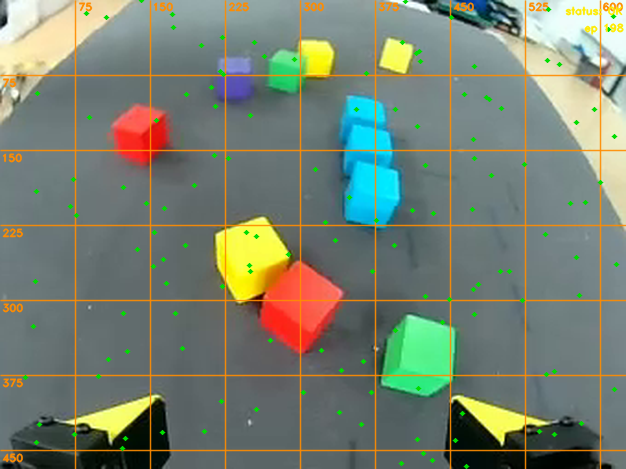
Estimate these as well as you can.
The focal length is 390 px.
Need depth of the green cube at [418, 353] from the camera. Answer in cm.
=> 18.1 cm
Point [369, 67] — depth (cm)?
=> 43.3 cm
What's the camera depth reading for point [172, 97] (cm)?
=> 33.1 cm
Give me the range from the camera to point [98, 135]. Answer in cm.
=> 28.6 cm
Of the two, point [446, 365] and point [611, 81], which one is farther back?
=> point [611, 81]
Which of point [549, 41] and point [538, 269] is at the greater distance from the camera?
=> point [549, 41]
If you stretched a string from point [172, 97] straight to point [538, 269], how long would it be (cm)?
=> 35.2 cm
